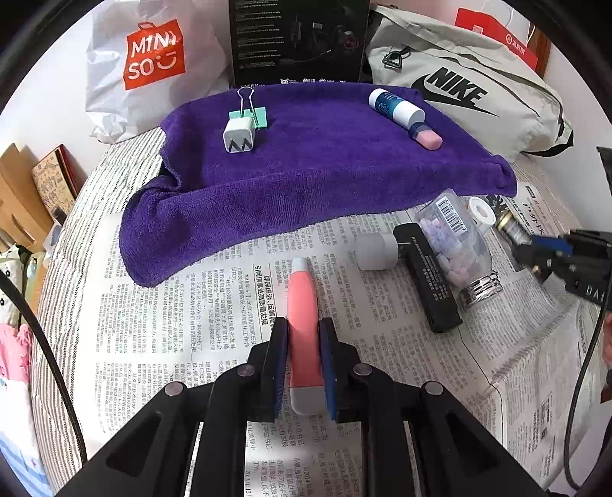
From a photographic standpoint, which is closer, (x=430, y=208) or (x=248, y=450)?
(x=248, y=450)

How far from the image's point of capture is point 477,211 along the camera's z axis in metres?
0.14

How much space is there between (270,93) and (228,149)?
0.12 meters

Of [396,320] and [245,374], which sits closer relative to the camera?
[245,374]

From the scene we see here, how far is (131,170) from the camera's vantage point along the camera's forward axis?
20.8 centimetres

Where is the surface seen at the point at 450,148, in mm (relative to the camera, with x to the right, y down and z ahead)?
(188, -149, 228)

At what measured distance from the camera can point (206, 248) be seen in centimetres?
14.7

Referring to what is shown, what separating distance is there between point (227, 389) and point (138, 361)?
89 millimetres

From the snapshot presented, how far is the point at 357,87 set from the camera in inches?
10.09

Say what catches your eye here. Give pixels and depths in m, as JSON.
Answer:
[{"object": "purple towel", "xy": [326, 168], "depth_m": 0.140}]

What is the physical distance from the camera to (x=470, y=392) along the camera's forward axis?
99 millimetres

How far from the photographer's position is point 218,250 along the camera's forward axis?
0.15 metres

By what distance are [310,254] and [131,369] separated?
140mm

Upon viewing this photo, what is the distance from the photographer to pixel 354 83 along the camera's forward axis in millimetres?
254

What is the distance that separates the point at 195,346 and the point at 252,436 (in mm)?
60

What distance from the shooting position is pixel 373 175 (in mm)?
146

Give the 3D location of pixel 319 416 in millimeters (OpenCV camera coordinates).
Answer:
(9, 76, 101)

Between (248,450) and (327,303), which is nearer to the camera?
(248,450)
